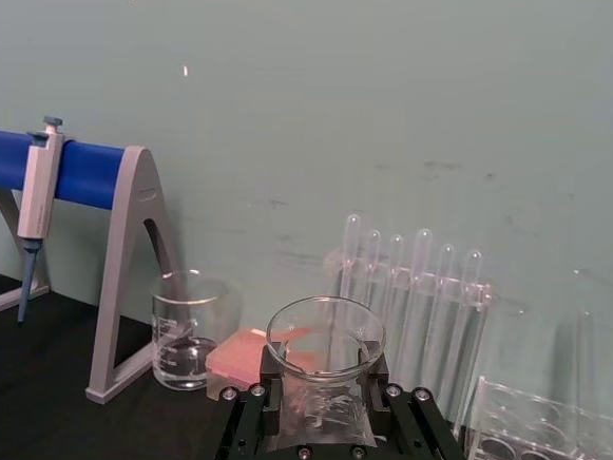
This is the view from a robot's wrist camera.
How much distance separates the camera from pixel (44, 148) (cm)? Answer in a sentence.

From the look of it, pixel (44, 148) is 44.8 cm from the camera.

Seen from the camera, which is farther off, pixel (355, 244) or pixel (552, 130)? Answer in a sentence.

Of pixel (355, 244) and pixel (552, 130), the one with the larger depth is pixel (355, 244).

Estimate depth: pixel (372, 154). (Unit: cm) Tell me briefly.

The depth of pixel (372, 154) is 43.2 cm.

What's the distance to pixel (144, 176) from the camera position (cm)? Tell me briefly.

The distance from the camera to pixel (144, 176) is 44.5 cm.

please estimate depth for pixel (65, 85)
(Unit: cm) Tell me briefly.

In camera coordinates, pixel (65, 85) has a depth of 56.7 cm.

Give me the depth of pixel (568, 176). (Unit: cm) Tell me briefly.

The camera sees pixel (568, 176) at a depth of 37.1 cm.

